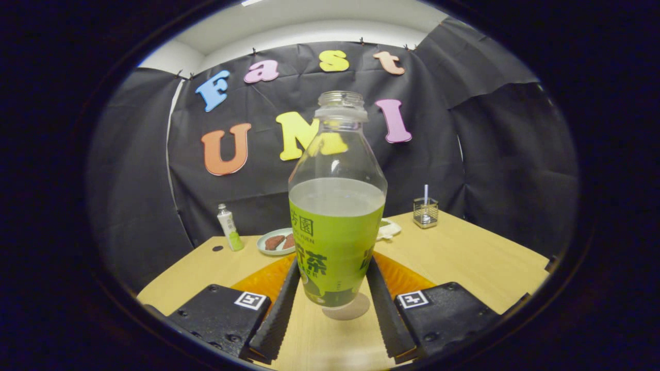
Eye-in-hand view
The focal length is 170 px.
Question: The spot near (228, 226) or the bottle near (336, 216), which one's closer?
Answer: the bottle

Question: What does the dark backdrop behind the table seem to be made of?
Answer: It seems to be made of black fabric or similar sheeting.

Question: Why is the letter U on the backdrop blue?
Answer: The U isn't blue; it's orange.

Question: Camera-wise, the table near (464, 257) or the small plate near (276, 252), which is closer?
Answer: the table

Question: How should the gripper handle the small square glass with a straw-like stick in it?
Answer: Grip it gently by its sides and keep it upright, without knocking the stick.

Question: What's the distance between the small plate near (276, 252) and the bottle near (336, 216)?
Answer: 465 millimeters

